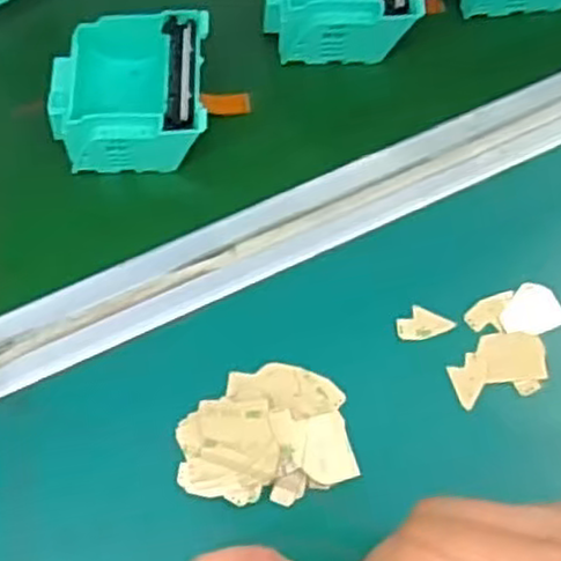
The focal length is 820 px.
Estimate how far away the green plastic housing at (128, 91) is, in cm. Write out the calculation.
Edge pixels: (133, 13), (133, 173)
True span: about 8.1 cm
Apparent span = 173 - 13 = 160 px
Distance from the camera = focal length * true span / apparent span = 820 * 8.1 / 160 = 41.5 cm
